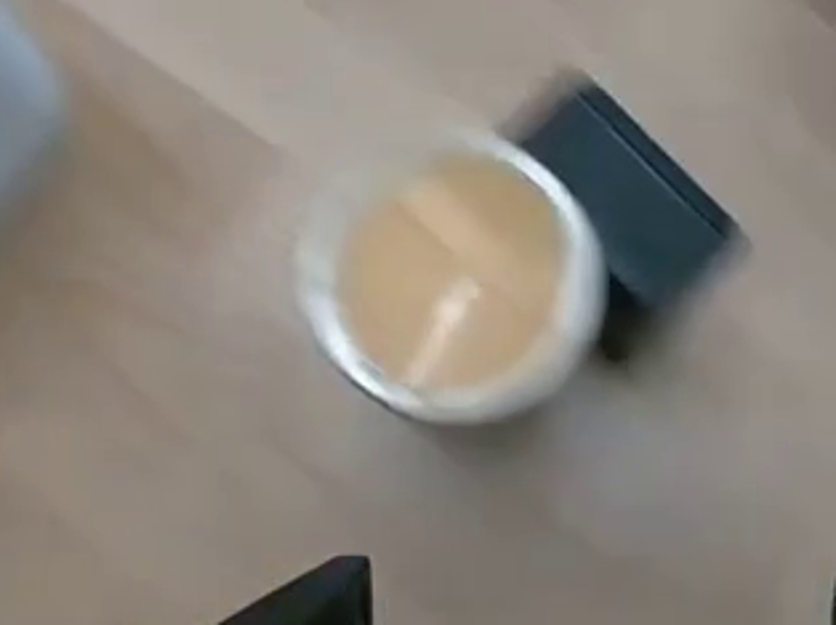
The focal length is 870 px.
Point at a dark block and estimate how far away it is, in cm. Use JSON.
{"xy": [666, 227], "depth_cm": 20.2}
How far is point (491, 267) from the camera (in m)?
0.174
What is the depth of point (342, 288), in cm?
17.4
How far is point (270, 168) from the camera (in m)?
0.290
